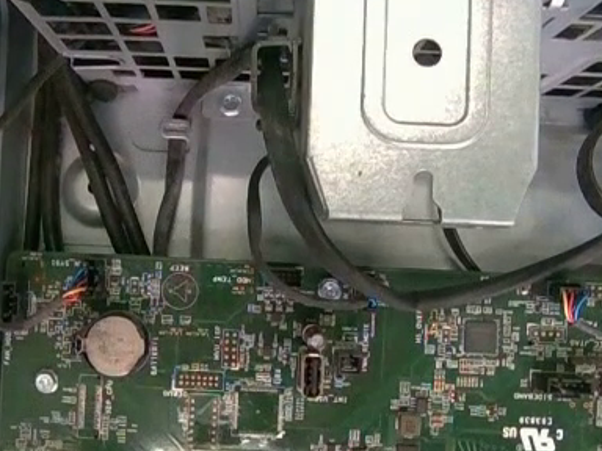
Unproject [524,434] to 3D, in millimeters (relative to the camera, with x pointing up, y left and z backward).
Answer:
(-71, -75, -214)

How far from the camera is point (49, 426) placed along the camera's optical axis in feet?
0.659

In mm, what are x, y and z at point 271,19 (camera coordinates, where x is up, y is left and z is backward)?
(52, 8, -161)

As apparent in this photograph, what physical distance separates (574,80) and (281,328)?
0.407ft

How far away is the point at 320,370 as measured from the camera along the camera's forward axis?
0.651 feet

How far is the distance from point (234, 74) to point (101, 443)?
13.0cm

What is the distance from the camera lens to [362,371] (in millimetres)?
211

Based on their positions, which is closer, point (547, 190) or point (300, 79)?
point (300, 79)

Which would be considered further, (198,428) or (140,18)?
(198,428)

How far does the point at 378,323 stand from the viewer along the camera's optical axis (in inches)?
8.36

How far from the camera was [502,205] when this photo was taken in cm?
13.4

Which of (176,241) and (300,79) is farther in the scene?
(176,241)

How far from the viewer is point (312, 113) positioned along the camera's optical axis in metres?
0.132

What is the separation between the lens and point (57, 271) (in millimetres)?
204

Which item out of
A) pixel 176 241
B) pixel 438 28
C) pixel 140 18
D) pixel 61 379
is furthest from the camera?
pixel 176 241

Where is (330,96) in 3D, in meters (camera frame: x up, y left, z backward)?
(0.027, -0.006, -0.132)

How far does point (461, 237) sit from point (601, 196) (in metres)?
0.046

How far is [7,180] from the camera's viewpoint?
205 millimetres

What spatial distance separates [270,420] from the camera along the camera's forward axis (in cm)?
20.7

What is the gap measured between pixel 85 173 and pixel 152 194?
0.084 feet

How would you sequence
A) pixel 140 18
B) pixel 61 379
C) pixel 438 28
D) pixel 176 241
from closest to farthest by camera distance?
pixel 438 28 → pixel 140 18 → pixel 61 379 → pixel 176 241

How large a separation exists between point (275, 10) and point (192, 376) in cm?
11.9

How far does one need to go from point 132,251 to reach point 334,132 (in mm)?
112
